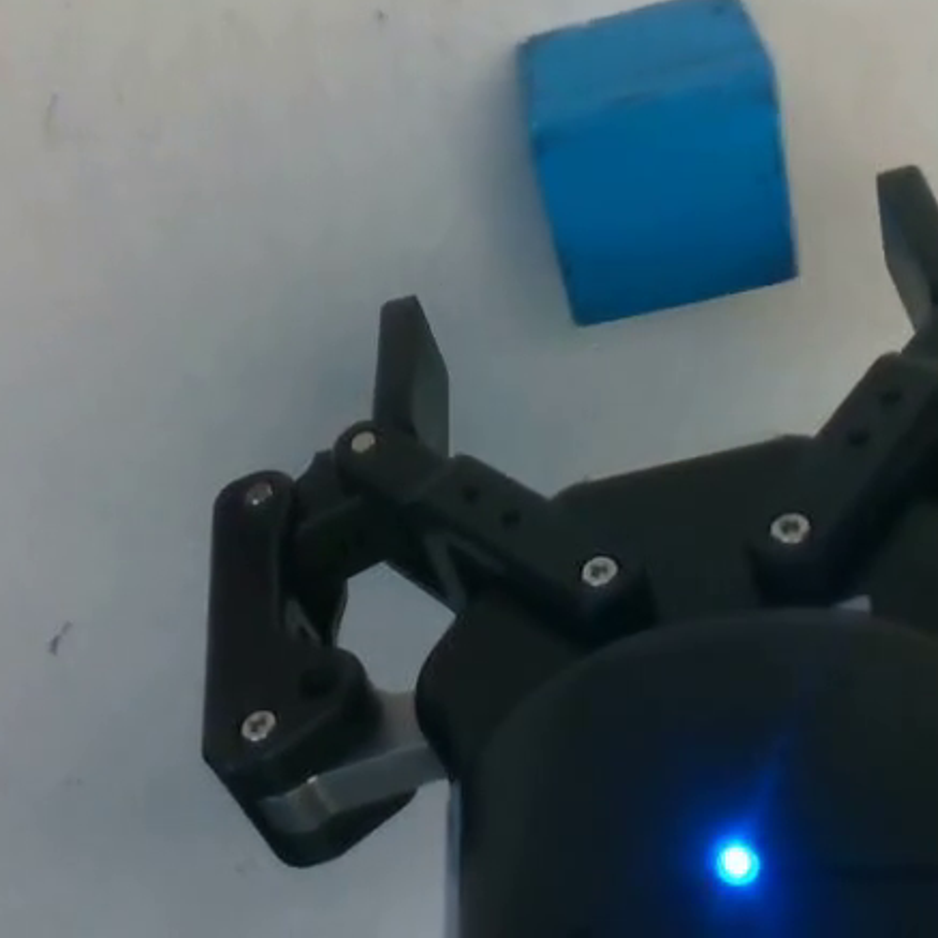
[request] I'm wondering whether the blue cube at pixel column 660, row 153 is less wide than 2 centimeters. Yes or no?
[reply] No
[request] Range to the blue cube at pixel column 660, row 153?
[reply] Approximately 26.1 centimeters.
